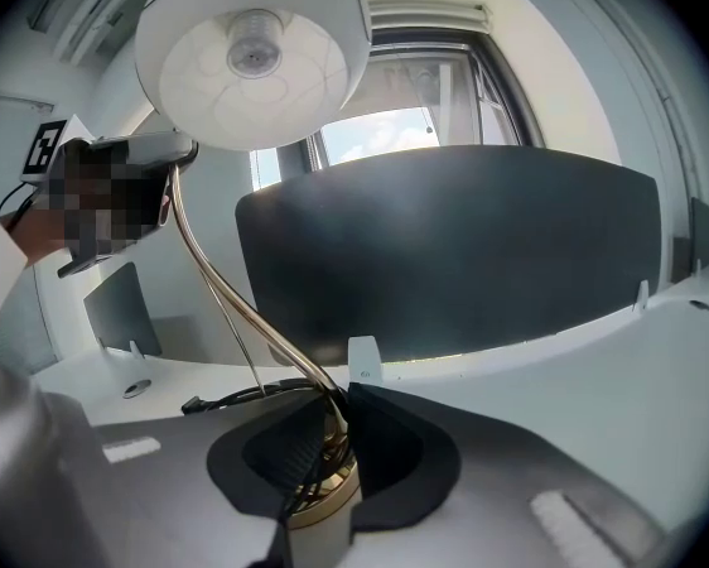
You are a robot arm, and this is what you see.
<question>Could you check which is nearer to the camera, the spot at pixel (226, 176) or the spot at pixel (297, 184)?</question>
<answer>spot at pixel (297, 184)</answer>
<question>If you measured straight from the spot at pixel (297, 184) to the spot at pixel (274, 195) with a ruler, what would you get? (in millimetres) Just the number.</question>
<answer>30</answer>
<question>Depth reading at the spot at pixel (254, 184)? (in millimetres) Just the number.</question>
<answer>407</answer>
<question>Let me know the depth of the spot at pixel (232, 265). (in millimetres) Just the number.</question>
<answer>416</answer>
